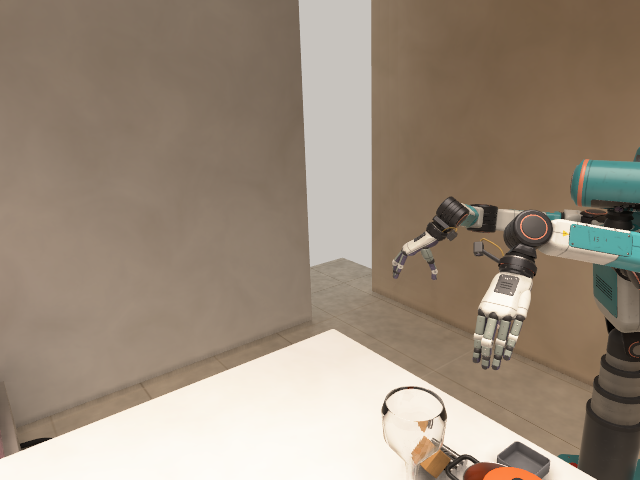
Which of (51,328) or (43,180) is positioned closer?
(43,180)

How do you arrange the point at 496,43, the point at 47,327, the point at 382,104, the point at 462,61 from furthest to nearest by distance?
the point at 382,104, the point at 462,61, the point at 496,43, the point at 47,327

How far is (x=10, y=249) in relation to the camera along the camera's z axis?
7.165 feet

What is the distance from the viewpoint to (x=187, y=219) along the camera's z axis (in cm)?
266.4

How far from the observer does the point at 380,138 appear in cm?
341.0

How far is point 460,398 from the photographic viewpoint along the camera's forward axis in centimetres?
247.1

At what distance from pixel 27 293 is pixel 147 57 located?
1268mm

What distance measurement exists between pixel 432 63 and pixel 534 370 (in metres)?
1.891

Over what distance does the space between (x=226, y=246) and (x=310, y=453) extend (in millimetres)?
1903

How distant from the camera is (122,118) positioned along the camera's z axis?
7.709ft

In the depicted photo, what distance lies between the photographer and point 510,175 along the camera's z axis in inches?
104.71

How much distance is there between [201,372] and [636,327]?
2.198m

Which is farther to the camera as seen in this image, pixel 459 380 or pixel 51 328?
pixel 459 380

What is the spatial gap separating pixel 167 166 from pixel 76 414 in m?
1.353

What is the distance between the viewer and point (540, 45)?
238.5 centimetres

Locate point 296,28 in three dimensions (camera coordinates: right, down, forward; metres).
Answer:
(-0.138, -1.238, 2.815)

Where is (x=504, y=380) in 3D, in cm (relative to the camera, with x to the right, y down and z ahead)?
(100.1, 76.2, 260.9)

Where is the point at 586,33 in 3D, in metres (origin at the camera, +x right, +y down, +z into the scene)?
(1.224, -0.948, 2.208)

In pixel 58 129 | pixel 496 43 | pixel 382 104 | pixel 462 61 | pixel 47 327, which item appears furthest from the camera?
pixel 382 104

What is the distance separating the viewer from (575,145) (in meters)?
2.348

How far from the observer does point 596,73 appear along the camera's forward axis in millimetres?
2209

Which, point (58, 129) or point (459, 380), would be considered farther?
point (459, 380)

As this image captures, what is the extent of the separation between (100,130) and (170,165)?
377 mm
